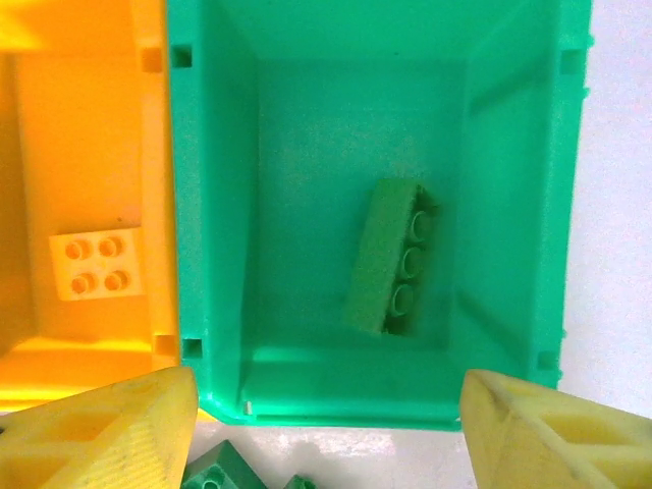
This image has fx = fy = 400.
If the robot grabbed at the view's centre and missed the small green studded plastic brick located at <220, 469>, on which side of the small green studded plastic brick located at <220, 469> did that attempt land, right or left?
Right.
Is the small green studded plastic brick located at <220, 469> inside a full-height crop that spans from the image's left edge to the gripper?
Yes.
